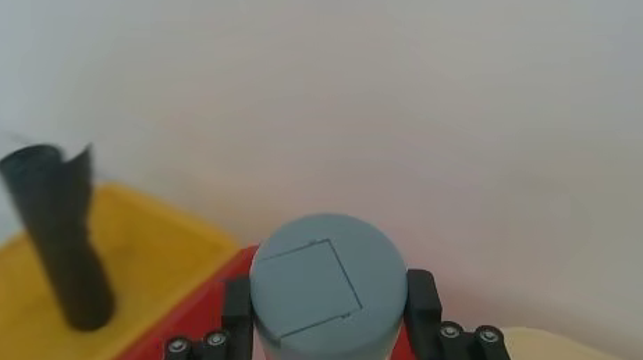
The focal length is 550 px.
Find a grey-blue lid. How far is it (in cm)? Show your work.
Position in the image: (324, 288)
Opposite edges: (251, 298), (407, 298)
Apparent size = 407 - 251 = 156 px
Physical size: about 4.5 cm
Depth = focal length * physical size / apparent size = 550 * 4.5 / 156 = 15.9 cm
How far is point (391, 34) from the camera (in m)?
0.379
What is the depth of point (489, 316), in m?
0.432
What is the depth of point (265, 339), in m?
0.159
